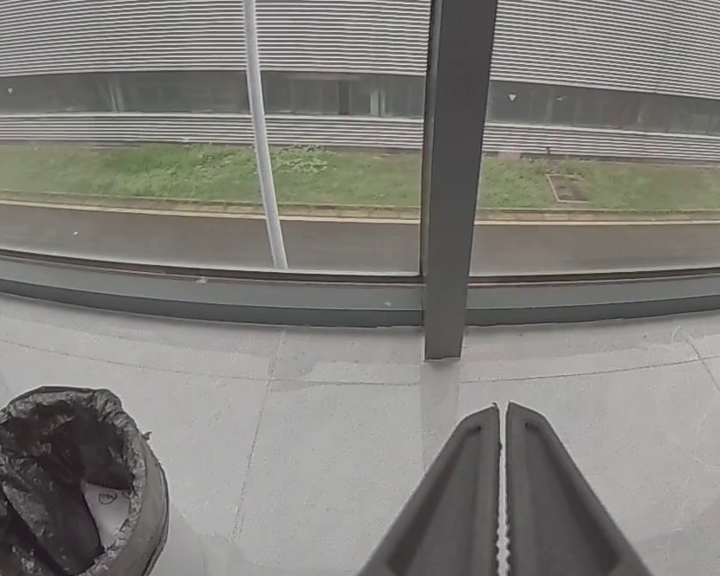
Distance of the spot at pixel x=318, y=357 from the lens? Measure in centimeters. Close to 81.8 centimeters.
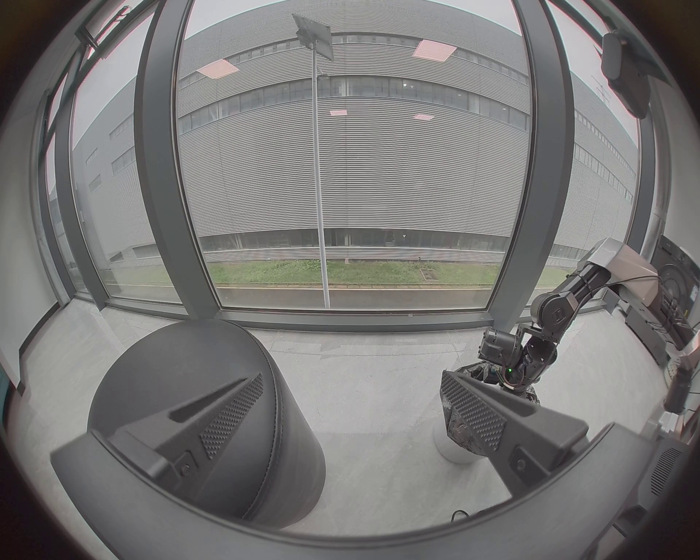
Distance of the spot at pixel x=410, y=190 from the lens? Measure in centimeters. Close to 59.8 centimeters.
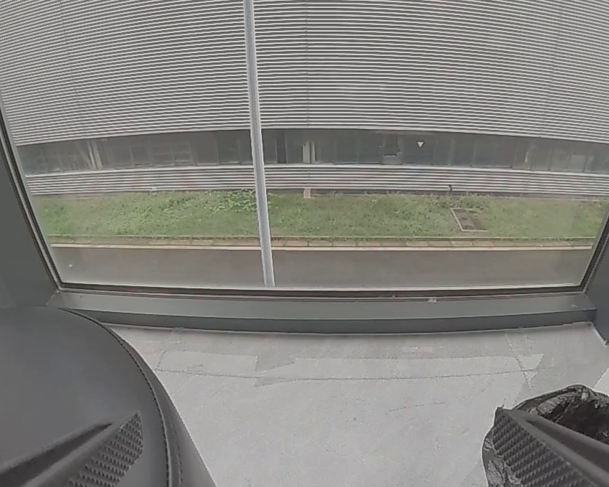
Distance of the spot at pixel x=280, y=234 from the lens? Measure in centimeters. Close to 79.6 centimeters.
